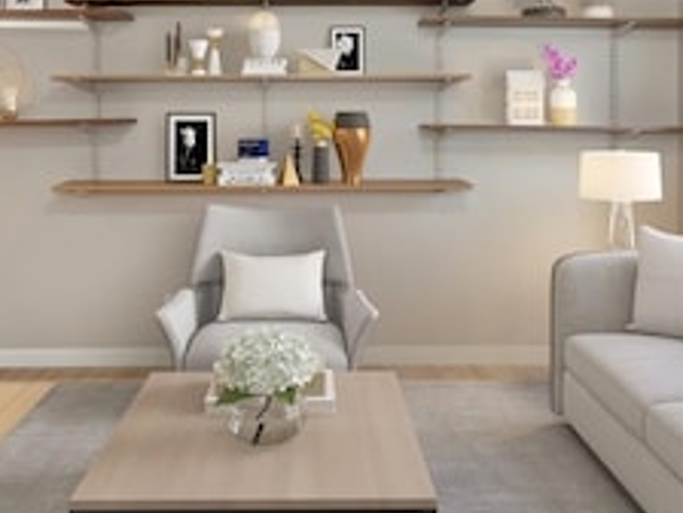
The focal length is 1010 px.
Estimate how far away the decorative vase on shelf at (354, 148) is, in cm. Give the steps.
Endpoints: (354, 110), (347, 185)
Physical size ≈ 36.1 cm
Size in pixels = √((354 - 347)² + (185 - 110)²) = 75 px
Depth = focal length · physical size / size in pixels = 1010 · 36.1 / 75 = 486.1 cm
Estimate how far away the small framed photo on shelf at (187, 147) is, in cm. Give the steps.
Endpoints: (190, 112), (190, 181)
Physical size ≈ 33.9 cm
Size in pixels = 181 - 112 = 69 px
Depth = focal length · physical size / size in pixels = 1010 · 33.9 / 69 = 496.2 cm
